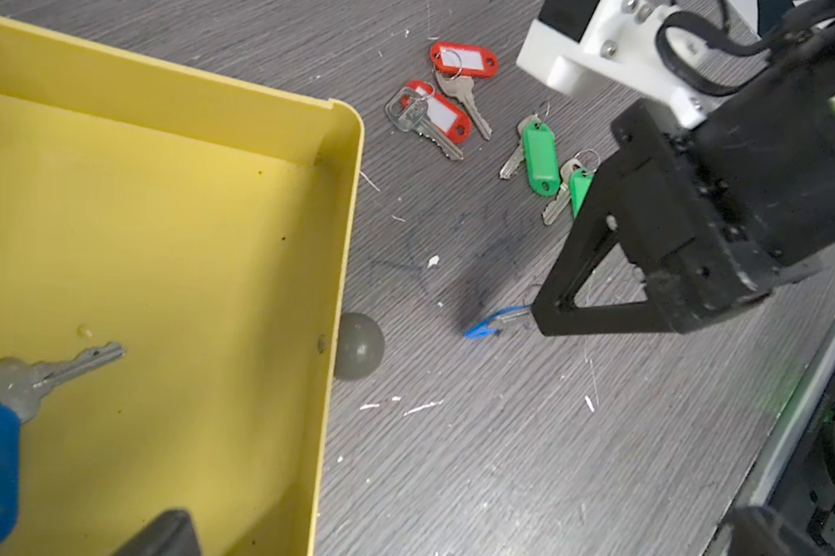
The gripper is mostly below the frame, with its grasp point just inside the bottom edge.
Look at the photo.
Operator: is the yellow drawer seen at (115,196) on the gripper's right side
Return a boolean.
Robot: false
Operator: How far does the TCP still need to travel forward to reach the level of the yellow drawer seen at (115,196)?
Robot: 179 mm
